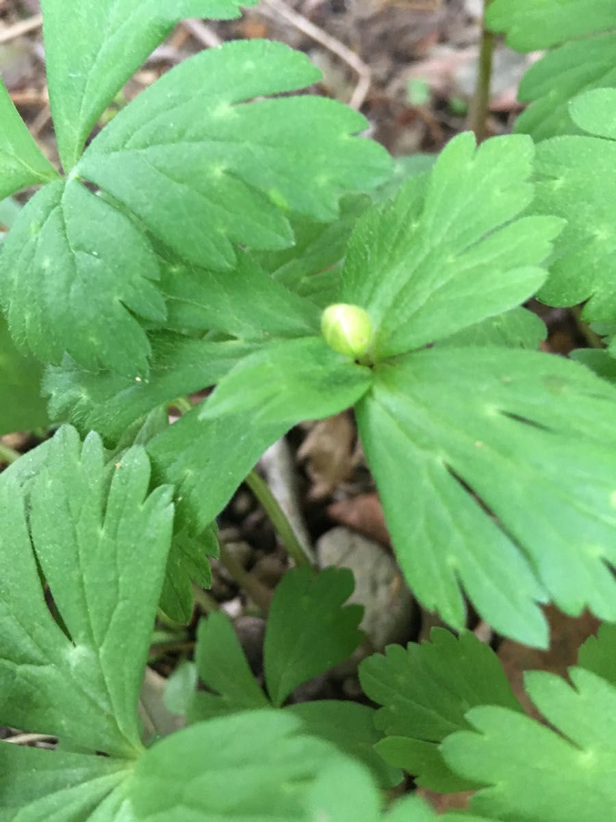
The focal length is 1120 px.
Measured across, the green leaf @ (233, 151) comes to 32 mm.
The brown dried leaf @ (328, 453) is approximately 12 mm in width.
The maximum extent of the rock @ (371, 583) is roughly 27 mm.
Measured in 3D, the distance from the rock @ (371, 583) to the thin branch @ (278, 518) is 26 mm.
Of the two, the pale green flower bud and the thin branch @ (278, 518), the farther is the thin branch.
